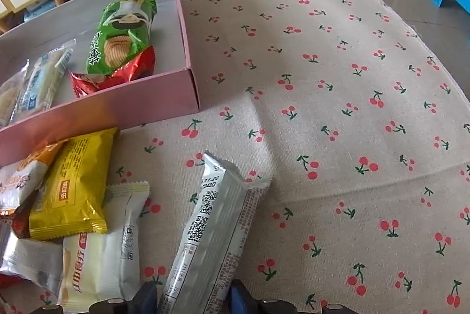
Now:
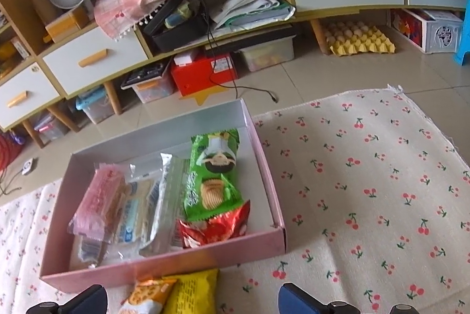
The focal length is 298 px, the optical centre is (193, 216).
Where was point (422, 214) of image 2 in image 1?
[376, 86]
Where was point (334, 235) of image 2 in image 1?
[261, 93]
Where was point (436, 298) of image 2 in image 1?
[394, 178]
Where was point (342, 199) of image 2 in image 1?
[275, 60]
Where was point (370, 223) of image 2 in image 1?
[309, 86]
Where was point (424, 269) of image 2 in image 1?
[378, 142]
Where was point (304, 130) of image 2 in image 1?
[240, 2]
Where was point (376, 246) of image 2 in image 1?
[315, 109]
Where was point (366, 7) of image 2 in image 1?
out of view
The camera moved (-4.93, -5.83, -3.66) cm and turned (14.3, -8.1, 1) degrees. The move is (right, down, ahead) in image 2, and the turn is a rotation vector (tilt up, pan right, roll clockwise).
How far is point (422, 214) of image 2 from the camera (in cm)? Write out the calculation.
Same point in image 1: (376, 86)
Lens distortion: too large to triangulate
Estimated depth ≈ 22.6 cm
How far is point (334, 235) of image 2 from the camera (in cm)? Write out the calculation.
Same point in image 1: (261, 93)
Lens distortion: too large to triangulate
Estimated depth ≈ 25.4 cm
